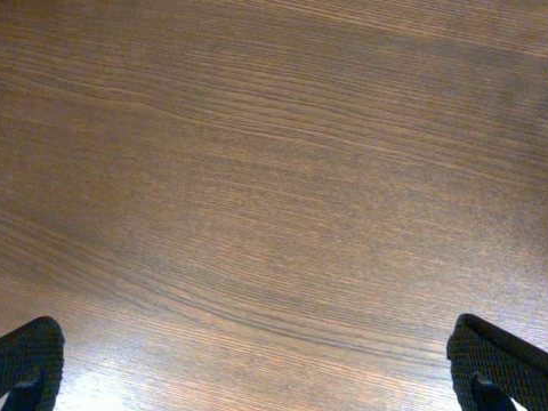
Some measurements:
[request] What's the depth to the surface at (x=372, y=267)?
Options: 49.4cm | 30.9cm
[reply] 30.9cm
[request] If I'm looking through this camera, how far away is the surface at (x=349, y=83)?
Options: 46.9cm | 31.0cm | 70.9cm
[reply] 31.0cm
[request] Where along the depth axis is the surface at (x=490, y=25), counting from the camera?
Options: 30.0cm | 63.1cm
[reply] 30.0cm
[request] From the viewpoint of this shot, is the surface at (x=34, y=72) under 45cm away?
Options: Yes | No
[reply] Yes
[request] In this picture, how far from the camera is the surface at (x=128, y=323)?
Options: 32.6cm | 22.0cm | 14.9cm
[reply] 32.6cm
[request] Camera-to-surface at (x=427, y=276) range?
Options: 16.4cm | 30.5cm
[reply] 30.5cm
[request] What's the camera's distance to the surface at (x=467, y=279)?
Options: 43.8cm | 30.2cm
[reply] 30.2cm
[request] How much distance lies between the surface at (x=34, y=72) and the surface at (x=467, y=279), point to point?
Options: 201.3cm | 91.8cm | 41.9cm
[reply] 41.9cm
